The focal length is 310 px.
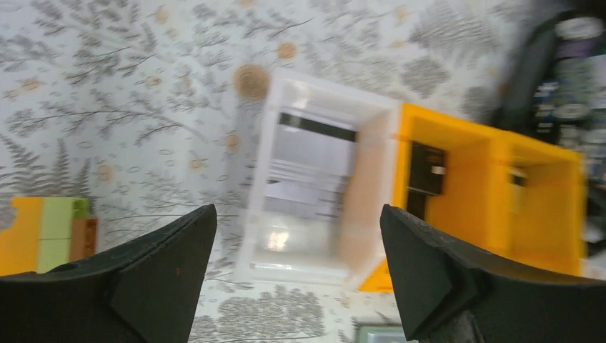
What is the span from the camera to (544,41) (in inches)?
15.86

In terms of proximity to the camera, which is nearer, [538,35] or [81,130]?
[81,130]

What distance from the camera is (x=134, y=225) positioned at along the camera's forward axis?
0.276m

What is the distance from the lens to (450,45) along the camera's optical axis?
40.8cm

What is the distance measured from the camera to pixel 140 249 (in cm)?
8.7

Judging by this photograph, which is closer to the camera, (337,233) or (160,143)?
(160,143)

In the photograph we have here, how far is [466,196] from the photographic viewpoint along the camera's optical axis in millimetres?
330

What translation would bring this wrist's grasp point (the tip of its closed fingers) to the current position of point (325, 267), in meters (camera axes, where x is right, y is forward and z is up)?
(0.021, 0.133, -0.066)

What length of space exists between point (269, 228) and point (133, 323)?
0.232 metres

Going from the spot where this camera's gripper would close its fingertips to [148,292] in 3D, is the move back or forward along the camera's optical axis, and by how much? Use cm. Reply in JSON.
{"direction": "back", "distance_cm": 6.5}

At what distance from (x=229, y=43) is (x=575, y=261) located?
438 millimetres

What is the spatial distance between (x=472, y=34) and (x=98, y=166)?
0.481m

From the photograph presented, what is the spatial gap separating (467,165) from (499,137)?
1.69 inches

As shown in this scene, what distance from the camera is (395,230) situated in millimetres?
129

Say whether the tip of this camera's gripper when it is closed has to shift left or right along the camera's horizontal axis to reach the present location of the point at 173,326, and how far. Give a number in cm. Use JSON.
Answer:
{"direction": "left", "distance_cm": 4.1}

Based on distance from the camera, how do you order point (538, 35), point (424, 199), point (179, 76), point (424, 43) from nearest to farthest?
point (179, 76) < point (424, 199) < point (424, 43) < point (538, 35)

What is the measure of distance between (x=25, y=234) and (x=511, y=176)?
1.631 feet

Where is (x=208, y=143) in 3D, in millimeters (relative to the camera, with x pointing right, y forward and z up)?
(-95, 302, 30)

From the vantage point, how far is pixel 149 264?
0.276ft

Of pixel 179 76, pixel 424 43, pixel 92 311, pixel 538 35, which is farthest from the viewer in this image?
pixel 538 35

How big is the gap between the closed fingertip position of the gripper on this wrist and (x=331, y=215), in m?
0.184

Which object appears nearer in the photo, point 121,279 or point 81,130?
point 121,279

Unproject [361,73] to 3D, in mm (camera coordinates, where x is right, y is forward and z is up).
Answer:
(68, 362, 120)

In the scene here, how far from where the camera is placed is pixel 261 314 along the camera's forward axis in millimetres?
300

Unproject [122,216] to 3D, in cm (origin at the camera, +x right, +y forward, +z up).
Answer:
(-16.3, 27.3, -3.7)

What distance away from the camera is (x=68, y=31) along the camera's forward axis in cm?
27.6

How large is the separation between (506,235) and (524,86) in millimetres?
206
